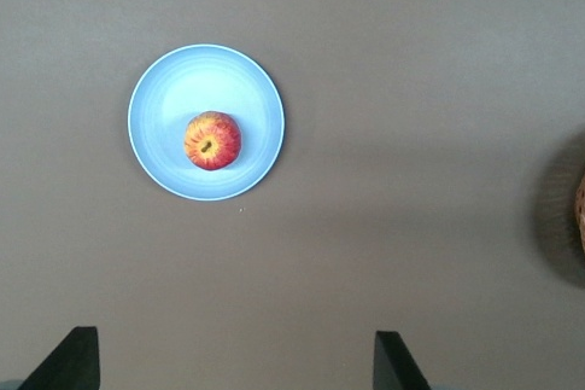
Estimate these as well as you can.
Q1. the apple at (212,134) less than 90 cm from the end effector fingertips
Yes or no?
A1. yes

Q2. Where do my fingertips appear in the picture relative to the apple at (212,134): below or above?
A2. below

